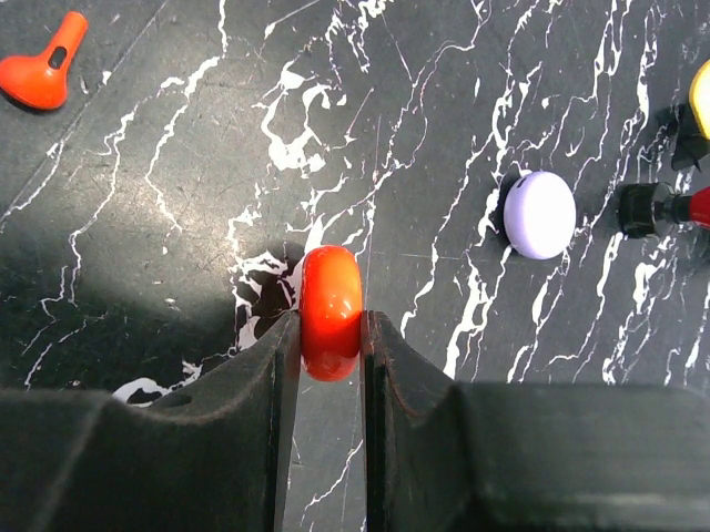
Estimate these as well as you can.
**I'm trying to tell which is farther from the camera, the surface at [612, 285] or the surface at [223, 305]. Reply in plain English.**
The more distant is the surface at [612, 285].

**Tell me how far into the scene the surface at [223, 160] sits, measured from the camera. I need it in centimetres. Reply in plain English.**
Roughly 16.2 centimetres.

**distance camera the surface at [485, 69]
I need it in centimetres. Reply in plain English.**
The surface at [485, 69] sits about 23.3 centimetres away.

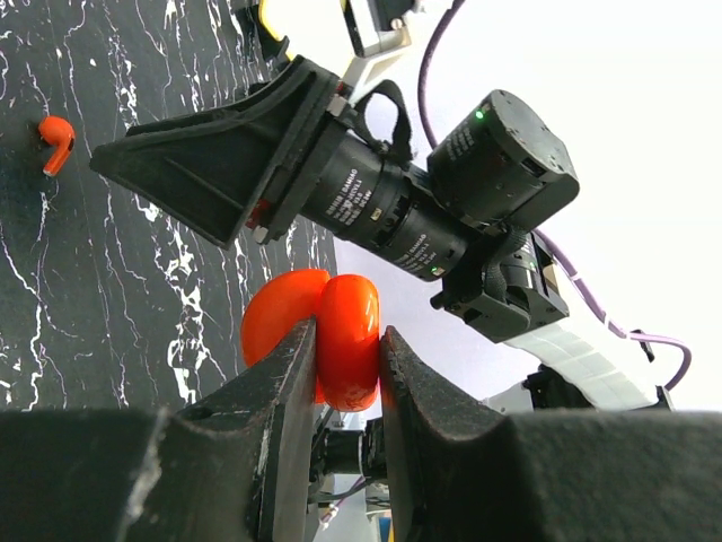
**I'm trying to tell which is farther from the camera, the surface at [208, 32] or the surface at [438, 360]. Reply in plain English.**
The more distant is the surface at [438, 360].

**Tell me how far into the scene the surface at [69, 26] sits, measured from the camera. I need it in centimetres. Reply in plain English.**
Roughly 26.7 centimetres.

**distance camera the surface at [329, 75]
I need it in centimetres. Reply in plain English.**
The surface at [329, 75] sits about 20.1 centimetres away.

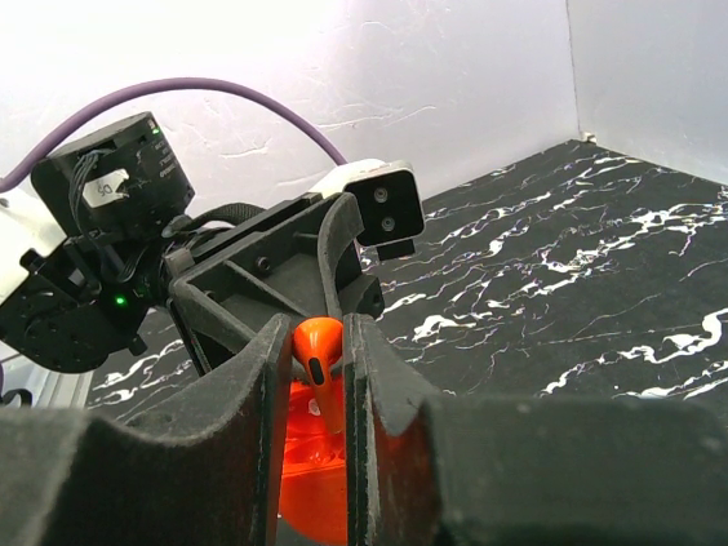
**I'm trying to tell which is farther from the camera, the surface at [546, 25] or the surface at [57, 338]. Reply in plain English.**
The more distant is the surface at [546, 25].

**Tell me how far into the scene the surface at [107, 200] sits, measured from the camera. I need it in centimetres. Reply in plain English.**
Roughly 25.1 centimetres.

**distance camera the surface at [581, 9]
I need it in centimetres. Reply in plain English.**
The surface at [581, 9] sits about 66.4 centimetres away.

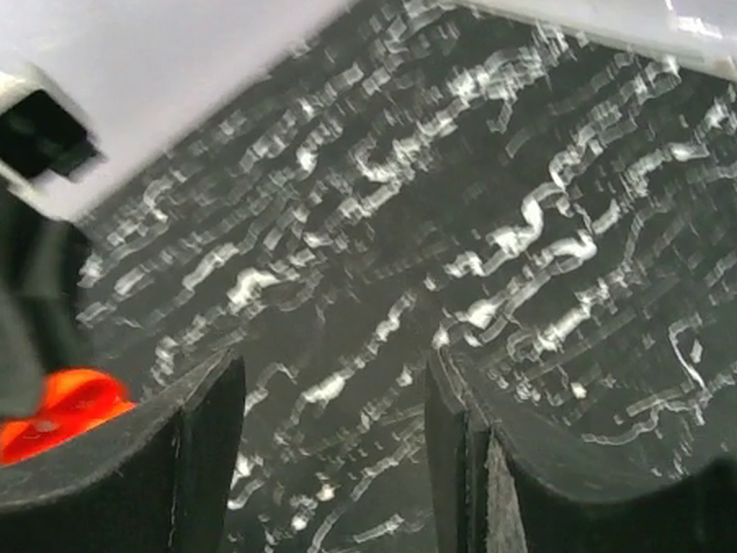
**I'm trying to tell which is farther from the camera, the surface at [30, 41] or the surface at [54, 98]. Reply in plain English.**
The more distant is the surface at [30, 41].

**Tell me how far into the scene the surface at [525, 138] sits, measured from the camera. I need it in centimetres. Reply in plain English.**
Roughly 49.2 centimetres.

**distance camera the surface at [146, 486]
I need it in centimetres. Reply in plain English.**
The surface at [146, 486] sits about 8.1 centimetres away.

